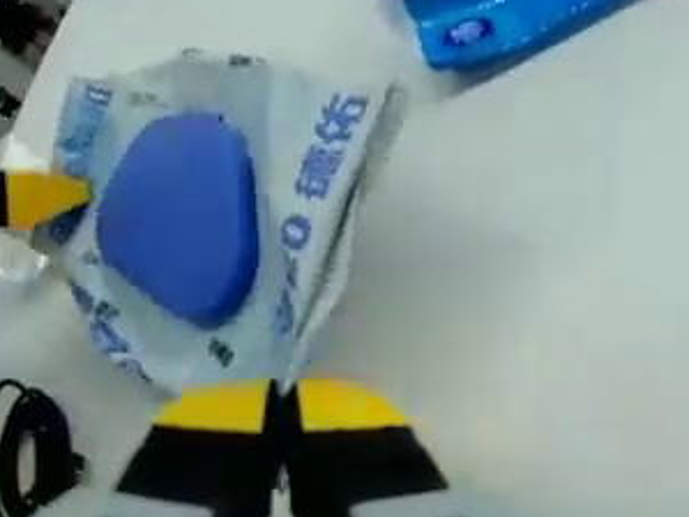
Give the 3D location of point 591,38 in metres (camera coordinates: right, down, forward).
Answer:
(0.091, -0.072, 0.144)

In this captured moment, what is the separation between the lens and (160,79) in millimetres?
187

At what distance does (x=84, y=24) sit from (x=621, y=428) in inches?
33.42

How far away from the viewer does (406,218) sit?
0.17m

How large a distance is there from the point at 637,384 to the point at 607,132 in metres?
0.07

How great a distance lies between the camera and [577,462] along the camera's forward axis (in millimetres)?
109

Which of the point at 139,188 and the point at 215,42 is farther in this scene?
the point at 215,42

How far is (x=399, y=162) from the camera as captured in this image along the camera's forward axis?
0.18 m

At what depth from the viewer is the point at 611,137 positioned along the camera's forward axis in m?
0.13

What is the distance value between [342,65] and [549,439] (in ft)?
0.59

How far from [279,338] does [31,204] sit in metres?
0.15

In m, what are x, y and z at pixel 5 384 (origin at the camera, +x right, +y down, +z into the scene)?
(-0.216, 0.095, 0.257)

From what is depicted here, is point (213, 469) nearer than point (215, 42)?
Yes

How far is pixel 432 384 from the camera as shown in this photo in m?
0.14

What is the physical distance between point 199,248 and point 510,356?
0.329 ft

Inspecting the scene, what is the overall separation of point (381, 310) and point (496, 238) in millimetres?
44

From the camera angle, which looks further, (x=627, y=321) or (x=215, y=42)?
(x=215, y=42)

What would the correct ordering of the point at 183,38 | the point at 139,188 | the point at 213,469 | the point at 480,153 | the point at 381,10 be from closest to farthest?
the point at 213,469, the point at 480,153, the point at 139,188, the point at 381,10, the point at 183,38

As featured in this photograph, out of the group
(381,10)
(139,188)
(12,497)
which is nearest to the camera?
(139,188)

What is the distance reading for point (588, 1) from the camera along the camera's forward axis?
142mm

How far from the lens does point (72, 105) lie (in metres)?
0.22

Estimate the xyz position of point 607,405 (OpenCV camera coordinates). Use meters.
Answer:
(0.069, 0.041, 0.110)

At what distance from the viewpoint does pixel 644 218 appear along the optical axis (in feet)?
0.39
